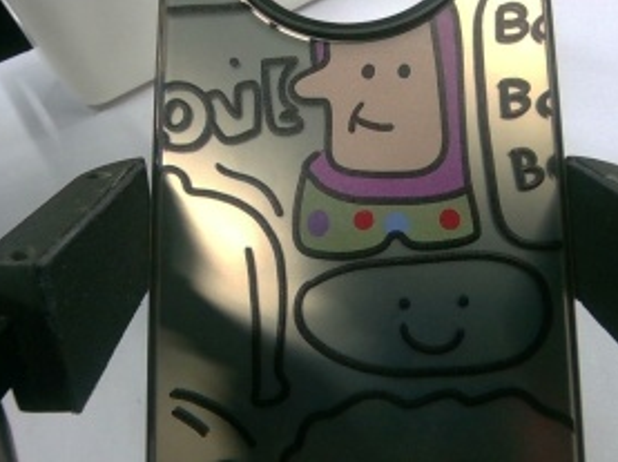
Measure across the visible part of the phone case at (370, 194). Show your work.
True span ≈ 7.3 cm
Edge pixels: (155, 194), (558, 194)
Span in the image = 558 − 155 = 403 px
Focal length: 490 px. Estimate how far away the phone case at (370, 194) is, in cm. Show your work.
Depth = focal length × true span ÷ span in the image = 490 × 7.3 ÷ 403 = 8.9 cm
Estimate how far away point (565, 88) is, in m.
0.262
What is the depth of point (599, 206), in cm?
8.1
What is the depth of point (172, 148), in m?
0.089
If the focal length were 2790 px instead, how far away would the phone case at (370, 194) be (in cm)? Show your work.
Depth = focal length × true span ÷ span in the image = 2790 × 7.3 ÷ 403 = 50.5 cm
